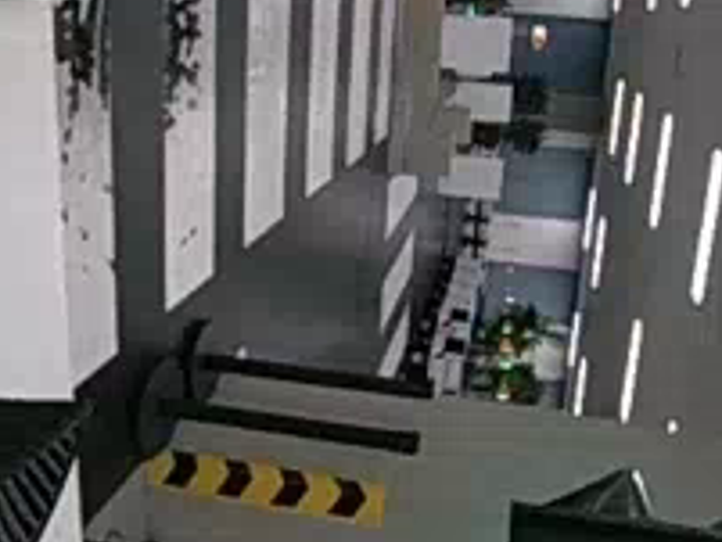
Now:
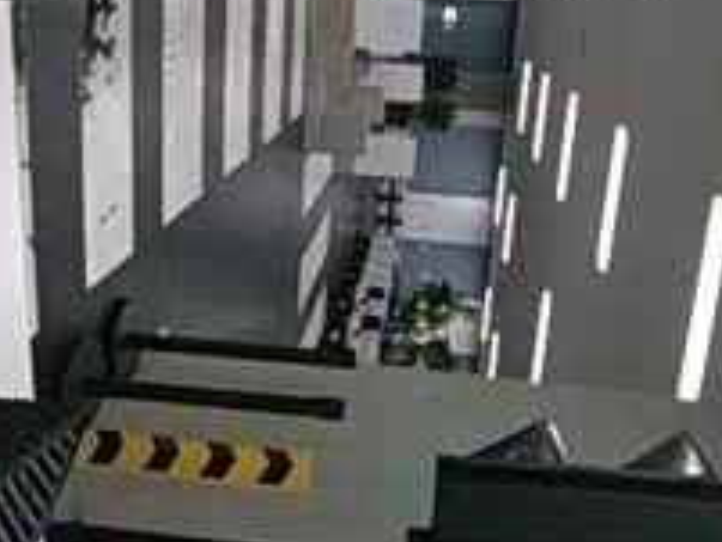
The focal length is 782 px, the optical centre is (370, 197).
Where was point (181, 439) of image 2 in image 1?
[254, 465]
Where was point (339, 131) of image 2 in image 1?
[424, 152]
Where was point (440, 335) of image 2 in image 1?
[525, 360]
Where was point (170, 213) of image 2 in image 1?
[251, 235]
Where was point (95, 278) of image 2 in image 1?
[174, 300]
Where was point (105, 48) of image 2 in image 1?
[189, 73]
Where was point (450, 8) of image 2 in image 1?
[539, 27]
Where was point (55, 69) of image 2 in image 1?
[139, 95]
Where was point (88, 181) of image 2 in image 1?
[169, 204]
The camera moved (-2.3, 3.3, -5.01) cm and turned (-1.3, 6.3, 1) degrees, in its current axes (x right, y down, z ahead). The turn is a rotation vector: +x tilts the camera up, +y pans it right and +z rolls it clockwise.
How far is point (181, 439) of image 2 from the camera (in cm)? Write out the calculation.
Match in image 1: (254, 465)
Lens distortion: small
Without the rotation = (254, 465) rotated by (1.3, -6.3, -1) degrees = (170, 454)
Shift in y = 454 - 439 = 15 px
Pixels from centre = 454 - 197 = 257 px
Depth = (focal length × move down - pixels from centre × move ahead) / shift = (782 × 3.3 - 257 × (-5.01)) / 15 = (2580.6 - (-1287.57)) / 15 = 3868.17 / 15 = 257.9 cm
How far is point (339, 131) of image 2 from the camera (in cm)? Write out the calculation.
Match in image 1: (424, 152)
Lens distortion: small
Without the rotation = (424, 152) rotated by (1.3, -6.3, -1) degrees = (337, 134)
Shift in y = 134 - 131 = 3 px, too small to triangulate
Estimated depth ≈ 695.7 cm
